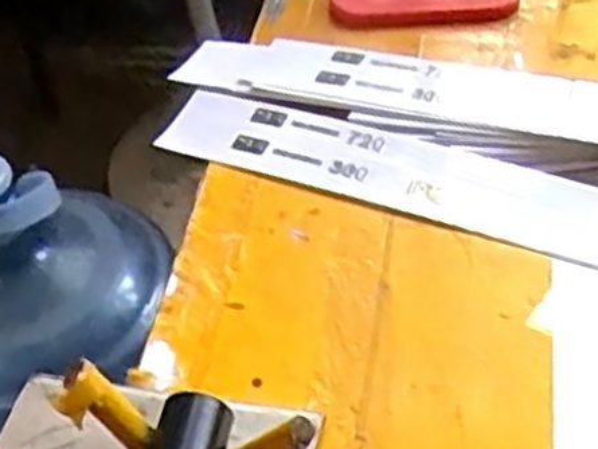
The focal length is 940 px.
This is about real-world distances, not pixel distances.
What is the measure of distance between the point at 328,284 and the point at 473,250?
0.152ft

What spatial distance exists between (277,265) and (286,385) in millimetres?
44

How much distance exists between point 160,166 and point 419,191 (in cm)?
109.9

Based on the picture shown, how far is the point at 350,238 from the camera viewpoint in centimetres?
29.2

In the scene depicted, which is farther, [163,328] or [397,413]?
[163,328]

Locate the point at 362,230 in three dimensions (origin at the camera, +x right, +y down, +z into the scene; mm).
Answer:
(20, 2, 294)

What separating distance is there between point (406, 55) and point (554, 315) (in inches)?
4.97

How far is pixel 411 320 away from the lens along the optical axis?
266mm

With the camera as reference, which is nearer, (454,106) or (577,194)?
(577,194)

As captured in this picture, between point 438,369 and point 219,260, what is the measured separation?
77mm

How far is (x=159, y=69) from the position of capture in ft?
5.12

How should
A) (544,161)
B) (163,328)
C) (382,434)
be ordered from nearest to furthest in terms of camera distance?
(382,434) → (163,328) → (544,161)

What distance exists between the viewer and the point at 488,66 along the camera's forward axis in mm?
340

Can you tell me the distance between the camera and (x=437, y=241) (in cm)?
28.8

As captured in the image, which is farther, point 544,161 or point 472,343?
point 544,161

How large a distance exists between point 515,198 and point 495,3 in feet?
0.37

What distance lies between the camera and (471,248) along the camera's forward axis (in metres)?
0.29

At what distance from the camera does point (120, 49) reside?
157.5 centimetres

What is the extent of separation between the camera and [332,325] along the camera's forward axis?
26.7 cm

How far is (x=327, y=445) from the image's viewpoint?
0.24 meters

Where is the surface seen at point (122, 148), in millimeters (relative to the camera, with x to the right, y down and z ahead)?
(-258, -110, 1421)

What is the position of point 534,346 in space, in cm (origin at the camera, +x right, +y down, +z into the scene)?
(6.7, 3.4, 25.9)

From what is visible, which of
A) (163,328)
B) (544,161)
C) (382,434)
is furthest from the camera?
(544,161)
